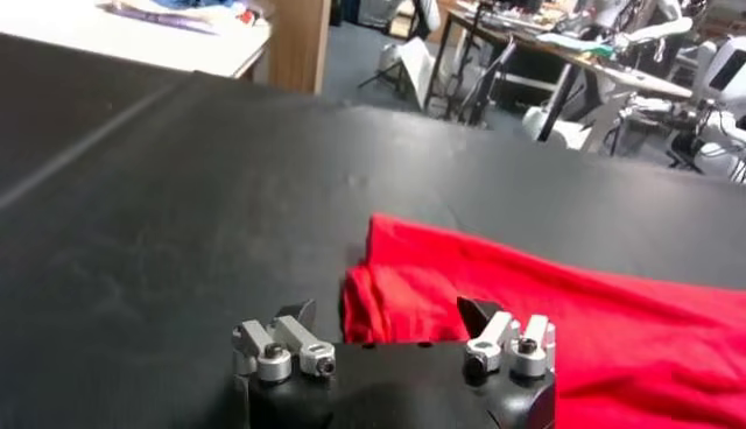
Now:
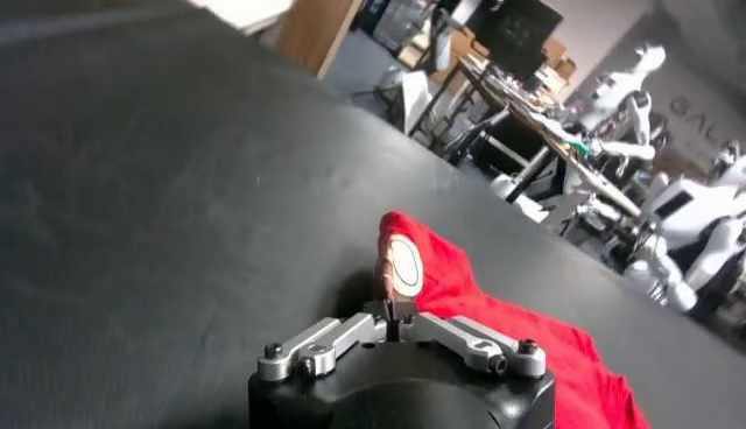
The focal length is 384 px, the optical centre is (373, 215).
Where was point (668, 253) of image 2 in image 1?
[738, 125]
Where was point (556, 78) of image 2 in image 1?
out of view
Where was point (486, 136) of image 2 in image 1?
[502, 76]
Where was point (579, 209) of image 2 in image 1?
[623, 113]
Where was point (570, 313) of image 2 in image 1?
[626, 226]
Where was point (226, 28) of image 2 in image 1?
[218, 81]
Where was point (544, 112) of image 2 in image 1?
[554, 28]
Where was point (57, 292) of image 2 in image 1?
[155, 354]
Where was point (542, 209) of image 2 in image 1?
[584, 127]
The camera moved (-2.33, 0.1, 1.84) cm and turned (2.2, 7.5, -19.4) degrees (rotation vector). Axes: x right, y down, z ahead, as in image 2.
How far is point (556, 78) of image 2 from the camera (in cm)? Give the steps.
Same point in image 1: out of view, so can't triangulate
Estimated depth ~ 632.7 cm
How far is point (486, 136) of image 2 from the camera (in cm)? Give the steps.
Same point in image 1: (502, 76)
Lens distortion: small
Corrected for the turn = (502, 76) rotated by (-2.2, -7.5, 19.4) degrees = (482, 137)
Parallax in x = 482 - 486 = -4 px, too small to triangulate
Estimated depth ~ 385.1 cm
